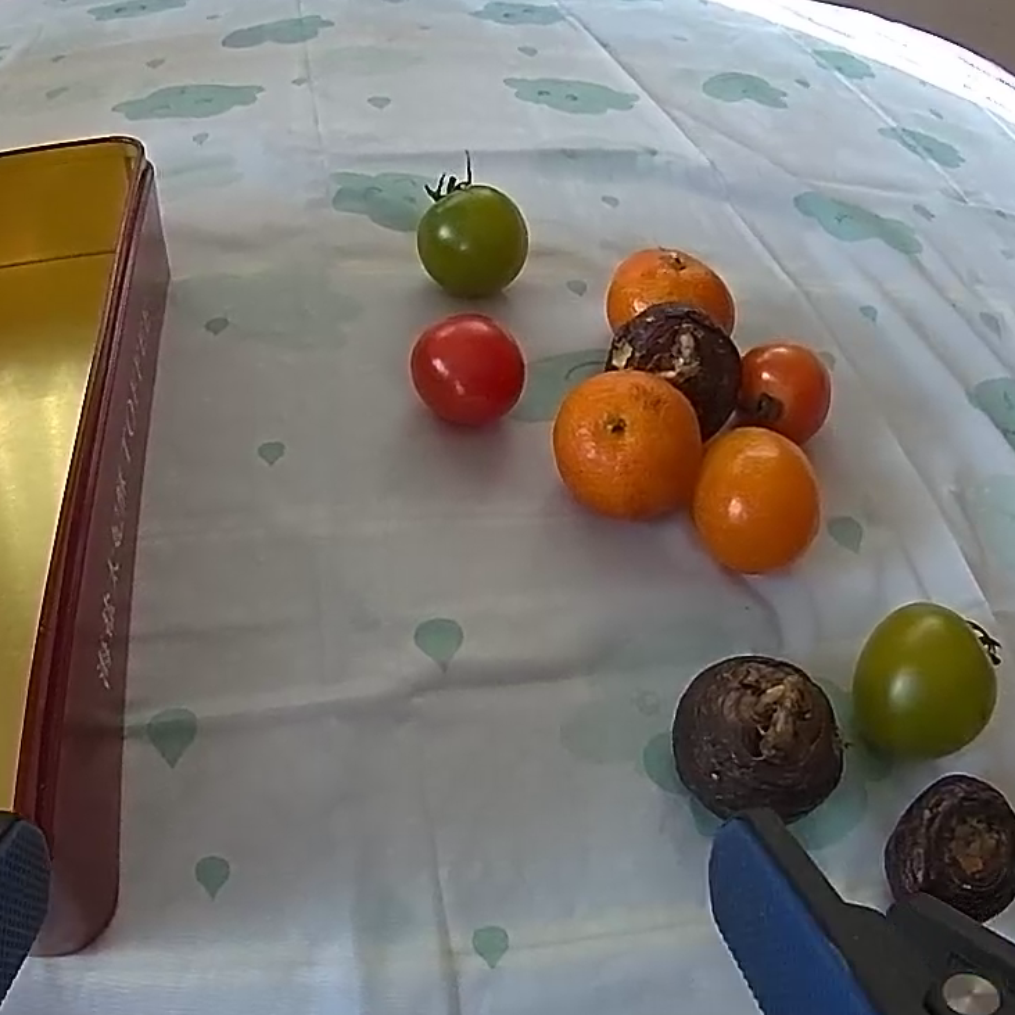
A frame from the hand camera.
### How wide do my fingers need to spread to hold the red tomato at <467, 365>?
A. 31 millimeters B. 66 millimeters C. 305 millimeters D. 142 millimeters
A. 31 millimeters

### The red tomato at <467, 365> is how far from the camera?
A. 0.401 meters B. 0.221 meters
B. 0.221 meters

